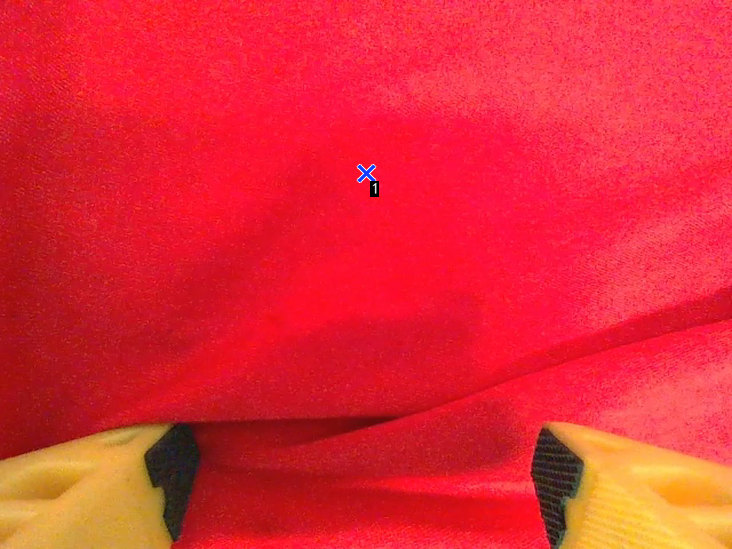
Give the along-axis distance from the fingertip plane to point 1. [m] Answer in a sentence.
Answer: The approach depth from the fingertips to point 1 is about 0.024 metres.
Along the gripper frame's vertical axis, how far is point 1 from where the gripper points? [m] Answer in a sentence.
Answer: From the hand camera's perspective, point 1 is offset from the gripper centerline by 0.051 metres up.
